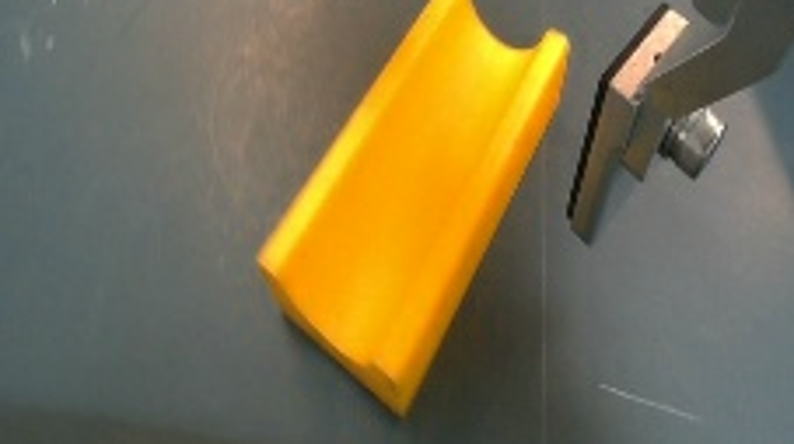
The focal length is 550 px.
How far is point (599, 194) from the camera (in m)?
0.13
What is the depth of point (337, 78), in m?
0.21
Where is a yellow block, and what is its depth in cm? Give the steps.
Pixel: (379, 246)
Edges: (335, 142), (490, 230)
Size in pixels = √((490 − 335)² + (230 − 142)²) = 178 px
Physical size ≈ 5.0 cm
Distance = focal length × physical size / size in pixels = 550 × 5.0 / 178 = 15.4 cm
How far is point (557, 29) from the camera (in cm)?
21.9
